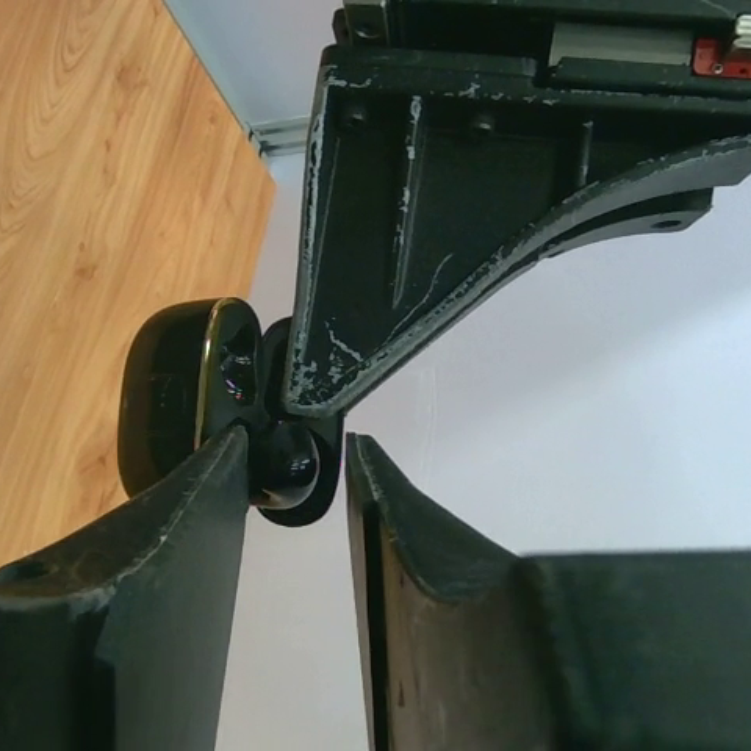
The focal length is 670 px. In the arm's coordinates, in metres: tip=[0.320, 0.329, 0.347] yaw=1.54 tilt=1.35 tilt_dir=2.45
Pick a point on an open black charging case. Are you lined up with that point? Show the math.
Open black charging case: at (171, 391)
Spot straight below the gripper: (263, 451)
Offset right in the image ≈ -0.009 m
Offset up in the image ≈ 0.014 m
Image right, in the arm's axes = (cos(yaw), sin(yaw)) = (cos(1.54), sin(1.54)) = (0.031, 1.000)
Image up, in the arm's axes = (-sin(yaw), cos(yaw)) = (-1.000, 0.031)
Move = offset right × image right + offset up × image up = -0.009 × (0.031, 1.000) + 0.014 × (-1.000, 0.031) = (-0.014, -0.009) m
New position = tip + move = (0.320, 0.329) + (-0.014, -0.009) = (0.306, 0.320) m
Length of the move = √((-0.014)² + (-0.009)²) = 0.017 m
Lined up (within 0.02 m)? 0.017 < 0.02, so yes
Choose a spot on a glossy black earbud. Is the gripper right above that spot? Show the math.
Glossy black earbud: at (293, 465)
Spot straight below the gripper: (263, 451)
Offset right in the image ≈ 0.007 m
Offset up in the image ≈ -0.004 m
Image right, in the arm's axes = (cos(yaw), sin(yaw)) = (cos(1.54), sin(1.54)) = (0.031, 1.000)
Image up, in the arm's axes = (-sin(yaw), cos(yaw)) = (-1.000, 0.031)
Move = offset right × image right + offset up × image up = 0.007 × (0.031, 1.000) + (-0.004) × (-1.000, 0.031) = (0.004, 0.007) m
New position = tip + move = (0.320, 0.329) + (0.004, 0.007) = (0.324, 0.336) m
Length of the move = √(0.004² + 0.007²) = 0.008 m
Lined up (within 0.02 m)? 0.008 < 0.02, so yes
